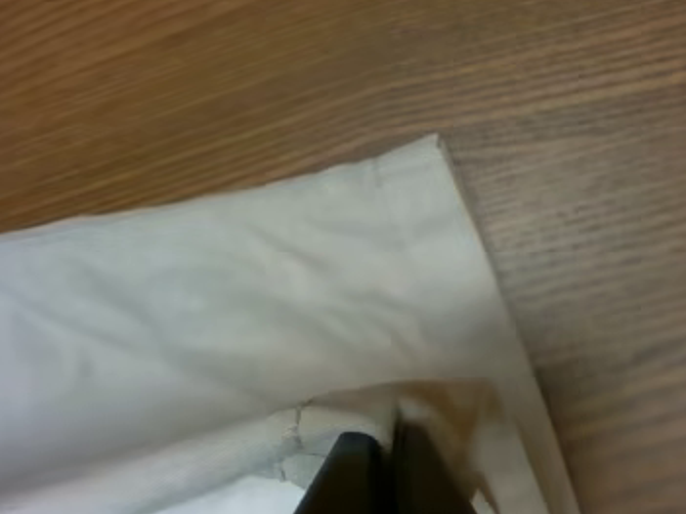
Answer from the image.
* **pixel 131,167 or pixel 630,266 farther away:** pixel 131,167
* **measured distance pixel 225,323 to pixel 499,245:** 4.5 inches
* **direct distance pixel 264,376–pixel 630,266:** 5.7 inches
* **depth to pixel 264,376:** 10.0 inches
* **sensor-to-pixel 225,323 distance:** 10.3 inches
